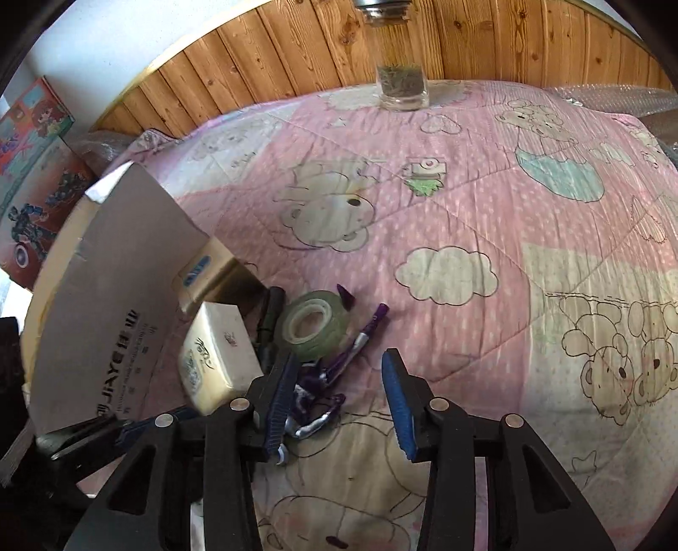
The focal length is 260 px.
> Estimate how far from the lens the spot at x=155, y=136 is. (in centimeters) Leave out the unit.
47.6
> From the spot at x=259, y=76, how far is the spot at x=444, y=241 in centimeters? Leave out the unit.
46.6
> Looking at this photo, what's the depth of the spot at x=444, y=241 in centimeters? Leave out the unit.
17.1
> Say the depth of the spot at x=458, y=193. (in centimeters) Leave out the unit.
18.7
